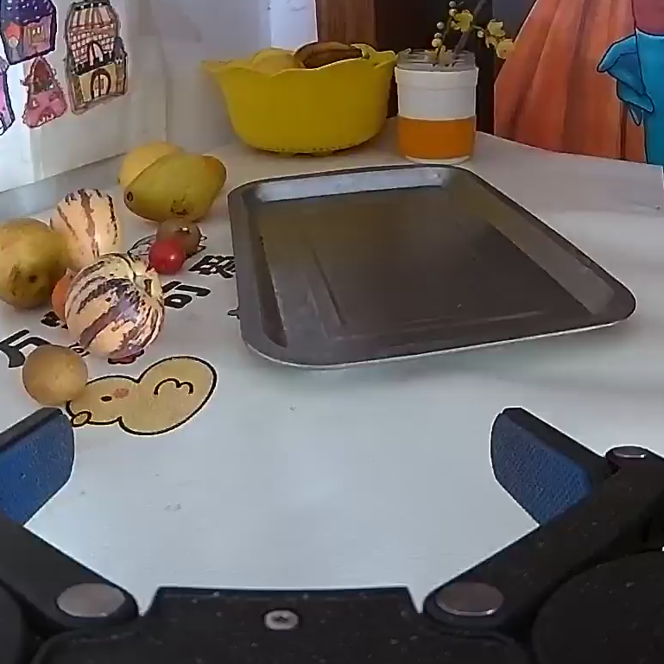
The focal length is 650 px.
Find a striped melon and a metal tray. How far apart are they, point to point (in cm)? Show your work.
Striped melon: at (113, 312), depth ≈ 28.6 cm
Metal tray: at (387, 261), depth ≈ 40.9 cm
Offset across the image ≈ 14.6 cm
Depth offset = 40.9 - 28.6 = 12.3 cm
Straight-line distance = √(offset across the image² + depth offset²) = √(14.6² + 12.3²) = 19.1 cm
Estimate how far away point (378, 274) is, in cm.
39.1
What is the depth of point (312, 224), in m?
0.480
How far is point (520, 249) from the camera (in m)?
0.404
